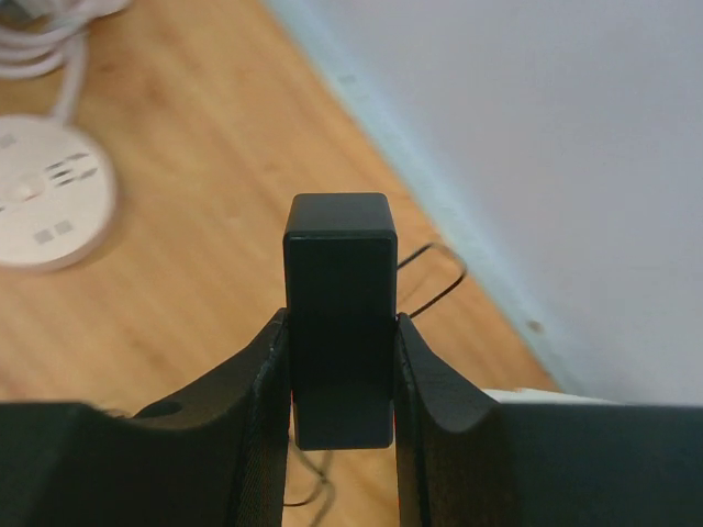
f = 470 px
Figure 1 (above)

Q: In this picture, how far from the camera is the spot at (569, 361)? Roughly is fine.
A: Roughly 49 centimetres
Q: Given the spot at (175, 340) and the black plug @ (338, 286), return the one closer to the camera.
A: The black plug @ (338, 286)
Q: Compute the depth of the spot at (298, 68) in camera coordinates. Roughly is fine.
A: Roughly 44 centimetres
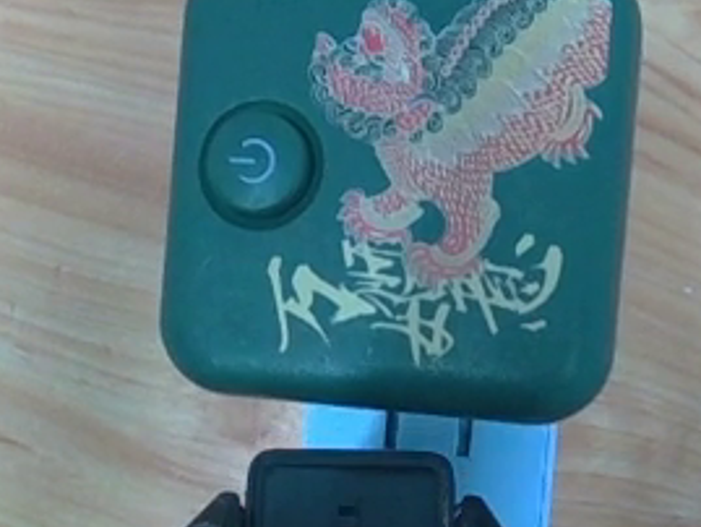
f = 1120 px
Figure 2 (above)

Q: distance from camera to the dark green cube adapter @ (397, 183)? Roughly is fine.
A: Roughly 13 centimetres
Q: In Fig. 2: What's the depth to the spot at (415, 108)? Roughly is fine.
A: Roughly 14 centimetres
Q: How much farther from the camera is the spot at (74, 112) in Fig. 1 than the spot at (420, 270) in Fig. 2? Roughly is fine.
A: 22 centimetres
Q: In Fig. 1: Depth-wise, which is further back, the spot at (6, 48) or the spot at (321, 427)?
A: The spot at (6, 48)
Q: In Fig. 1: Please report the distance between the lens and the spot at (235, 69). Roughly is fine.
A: Roughly 41 centimetres
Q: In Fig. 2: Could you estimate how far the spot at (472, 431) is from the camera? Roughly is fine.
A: Roughly 19 centimetres
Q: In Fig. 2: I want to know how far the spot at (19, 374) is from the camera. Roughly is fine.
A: Roughly 24 centimetres
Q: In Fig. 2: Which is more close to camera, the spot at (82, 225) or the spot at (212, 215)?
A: The spot at (212, 215)
